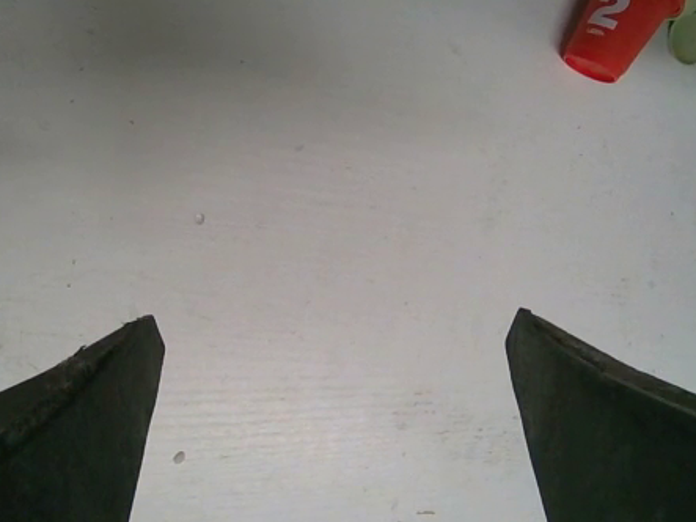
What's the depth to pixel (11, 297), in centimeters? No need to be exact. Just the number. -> 20
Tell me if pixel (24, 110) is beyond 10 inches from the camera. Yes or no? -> No.
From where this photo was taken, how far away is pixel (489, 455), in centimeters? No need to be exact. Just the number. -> 29
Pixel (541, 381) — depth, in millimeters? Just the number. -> 122
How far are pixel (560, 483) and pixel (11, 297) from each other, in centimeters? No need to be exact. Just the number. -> 17
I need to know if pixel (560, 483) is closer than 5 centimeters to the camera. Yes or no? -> No.
